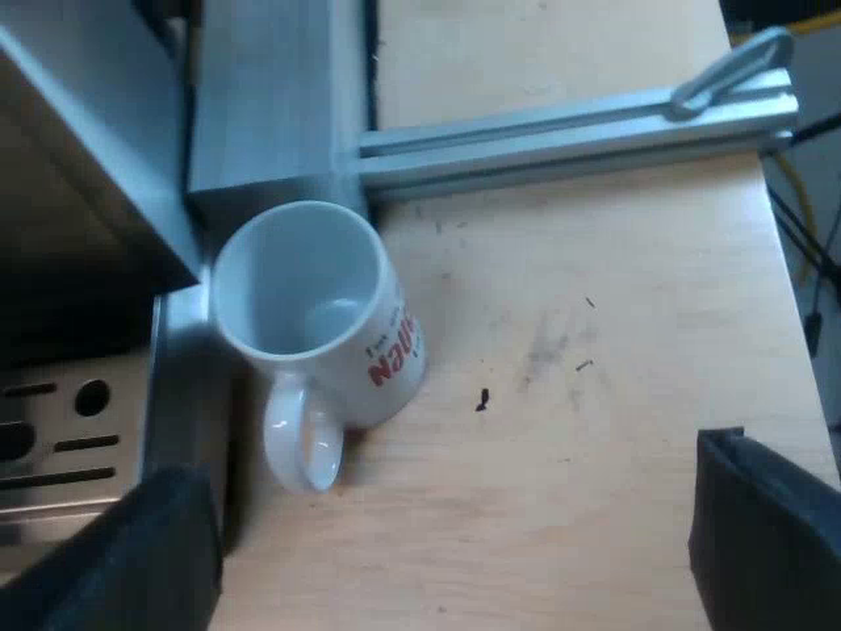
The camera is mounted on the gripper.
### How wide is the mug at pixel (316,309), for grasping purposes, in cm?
7.7cm or so.

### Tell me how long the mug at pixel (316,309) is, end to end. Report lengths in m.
0.119m, roughly.

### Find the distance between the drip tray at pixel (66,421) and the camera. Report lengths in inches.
The drip tray at pixel (66,421) sits about 15.5in away.

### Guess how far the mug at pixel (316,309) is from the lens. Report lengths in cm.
Roughly 42.9cm from the viewpoint.

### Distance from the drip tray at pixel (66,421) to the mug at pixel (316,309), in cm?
Somewhere around 13.3cm.

